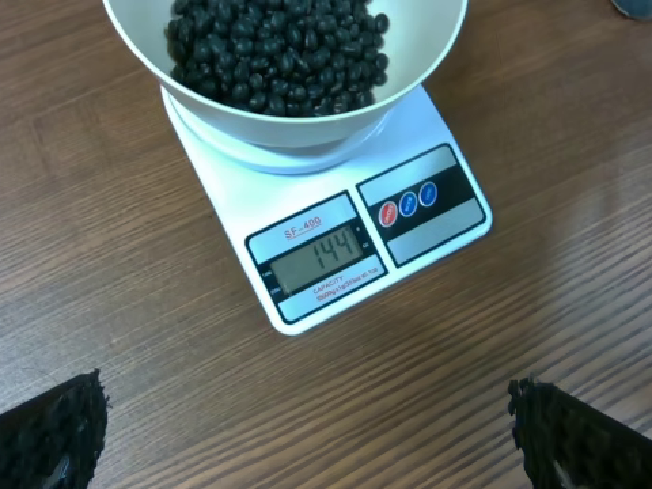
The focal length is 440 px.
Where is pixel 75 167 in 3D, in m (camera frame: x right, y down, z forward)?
(-0.153, -0.047, 0.266)

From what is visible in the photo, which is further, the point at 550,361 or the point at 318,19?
the point at 550,361

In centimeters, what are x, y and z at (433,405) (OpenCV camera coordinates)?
(6.4, 9.6, 26.1)

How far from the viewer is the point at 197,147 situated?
0.255 metres

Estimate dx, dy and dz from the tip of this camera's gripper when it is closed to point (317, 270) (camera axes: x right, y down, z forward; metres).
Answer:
(-0.003, -0.019, 0.157)

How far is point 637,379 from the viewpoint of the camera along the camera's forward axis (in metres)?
0.281

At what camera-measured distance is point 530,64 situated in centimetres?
32.3

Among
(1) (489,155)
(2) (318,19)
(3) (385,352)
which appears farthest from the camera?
(1) (489,155)

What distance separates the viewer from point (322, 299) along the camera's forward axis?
0.820 ft

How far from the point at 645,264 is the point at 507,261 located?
0.100 metres

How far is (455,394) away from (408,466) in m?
0.050

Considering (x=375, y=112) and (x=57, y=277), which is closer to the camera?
(x=375, y=112)

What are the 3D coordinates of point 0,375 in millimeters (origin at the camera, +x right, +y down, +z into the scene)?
(-178, 72, 236)

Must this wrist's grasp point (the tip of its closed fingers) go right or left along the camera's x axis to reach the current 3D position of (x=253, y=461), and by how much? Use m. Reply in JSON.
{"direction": "left", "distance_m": 0.038}

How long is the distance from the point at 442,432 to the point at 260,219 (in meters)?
0.164

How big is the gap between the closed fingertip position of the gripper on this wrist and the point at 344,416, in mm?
172

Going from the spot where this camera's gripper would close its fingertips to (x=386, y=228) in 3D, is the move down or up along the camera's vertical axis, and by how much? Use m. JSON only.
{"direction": "up", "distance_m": 0.043}

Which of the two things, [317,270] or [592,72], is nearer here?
[317,270]

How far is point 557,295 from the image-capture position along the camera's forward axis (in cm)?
28.6

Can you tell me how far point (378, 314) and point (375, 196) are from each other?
0.234 ft

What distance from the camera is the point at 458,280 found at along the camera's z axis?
28.0 cm

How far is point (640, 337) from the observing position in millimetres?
287

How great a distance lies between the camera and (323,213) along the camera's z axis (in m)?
0.256

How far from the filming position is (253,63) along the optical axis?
0.768ft

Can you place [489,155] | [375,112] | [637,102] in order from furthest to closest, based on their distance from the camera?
[637,102], [489,155], [375,112]

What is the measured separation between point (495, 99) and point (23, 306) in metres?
0.329
